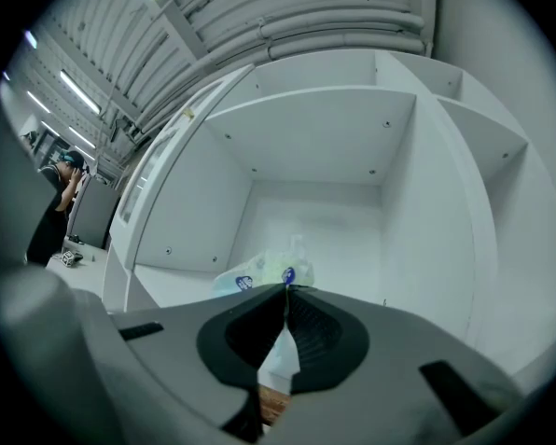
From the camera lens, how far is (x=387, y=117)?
0.143 meters

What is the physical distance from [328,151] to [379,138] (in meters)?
0.099

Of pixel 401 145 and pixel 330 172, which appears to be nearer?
pixel 401 145

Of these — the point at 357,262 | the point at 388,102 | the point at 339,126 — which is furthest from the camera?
the point at 357,262

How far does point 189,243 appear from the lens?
274 millimetres

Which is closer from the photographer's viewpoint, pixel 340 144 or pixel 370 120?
pixel 370 120

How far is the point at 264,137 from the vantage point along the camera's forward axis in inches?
10.31

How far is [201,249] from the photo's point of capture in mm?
303

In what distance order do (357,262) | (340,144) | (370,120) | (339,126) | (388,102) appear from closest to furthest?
(388,102) < (370,120) < (339,126) < (340,144) < (357,262)

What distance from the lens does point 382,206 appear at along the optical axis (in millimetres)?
285

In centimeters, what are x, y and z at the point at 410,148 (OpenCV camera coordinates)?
(19.4, -10.7, 14.1)

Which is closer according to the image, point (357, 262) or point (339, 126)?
point (339, 126)

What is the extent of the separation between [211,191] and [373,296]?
16.83 inches

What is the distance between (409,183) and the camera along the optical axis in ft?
0.518

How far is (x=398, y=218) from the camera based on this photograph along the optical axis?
0.635ft

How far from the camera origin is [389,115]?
0.139 meters

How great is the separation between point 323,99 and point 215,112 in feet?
0.815

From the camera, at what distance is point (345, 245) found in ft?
0.971

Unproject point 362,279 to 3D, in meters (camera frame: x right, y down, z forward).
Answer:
(0.179, 0.124, 0.263)

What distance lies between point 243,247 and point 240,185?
17.9 cm

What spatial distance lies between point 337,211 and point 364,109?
0.224m

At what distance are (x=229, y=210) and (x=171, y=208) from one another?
0.157 meters

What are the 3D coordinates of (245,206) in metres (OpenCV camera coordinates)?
(-0.099, -0.048, 0.427)
